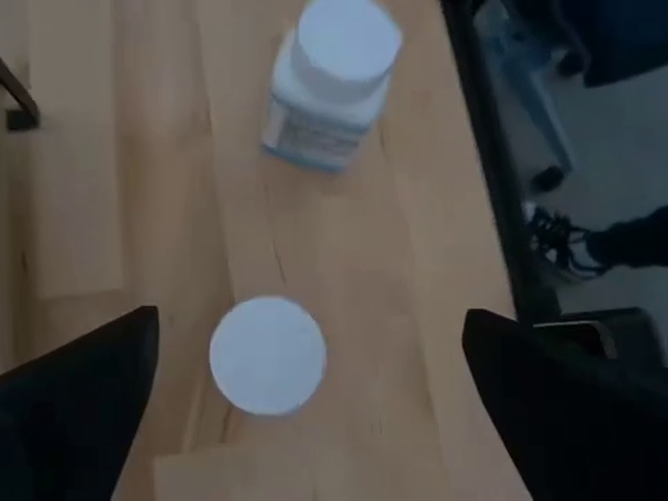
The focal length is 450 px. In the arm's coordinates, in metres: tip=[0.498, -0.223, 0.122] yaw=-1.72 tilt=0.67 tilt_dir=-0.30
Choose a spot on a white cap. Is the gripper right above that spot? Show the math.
White cap: at (266, 347)
Going straight down, the gripper lands at: (298, 349)
Gap right in the picture ~ -0.010 m
Gap up in the picture ~ 0.000 m
Picture right, in the arm's axes = (cos(yaw), sin(yaw)) = (cos(-1.72), sin(-1.72)) = (-0.149, -0.989)
Picture up, in the arm's axes = (-sin(yaw), cos(yaw)) = (0.989, -0.149)
Move = gap right * picture right + gap up * picture up = -0.010 * (-0.149, -0.989) + 0.000 * (0.989, -0.149) = (0.001, 0.010) m
Target = tip + move = (0.498, -0.223) + (0.001, 0.010) = (0.499, -0.213) m
Length of the move = sqrt(0.001**2 + 0.010**2) = 0.010 m
Lined up (within 0.02 m)? 0.010 < 0.02, so yes
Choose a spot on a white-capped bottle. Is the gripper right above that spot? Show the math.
White-capped bottle: at (334, 64)
Going straight down, the gripper lands at: (298, 349)
Gap right in the picture ~ 0.013 m
Gap up in the picture ~ 0.101 m
Picture right, in the arm's axes = (cos(yaw), sin(yaw)) = (cos(-1.72), sin(-1.72)) = (-0.149, -0.989)
Picture up, in the arm's axes = (-sin(yaw), cos(yaw)) = (0.989, -0.149)
Move = gap right * picture right + gap up * picture up = 0.013 * (-0.149, -0.989) + 0.101 * (0.989, -0.149) = (0.098, -0.028) m
Target = tip + move = (0.498, -0.223) + (0.098, -0.028) = (0.596, -0.251) m
Length of the move = sqrt(0.098**2 + (-0.028)**2) = 0.102 m
Lined up (within 0.02 m)? 0.102 >= 0.02, so no
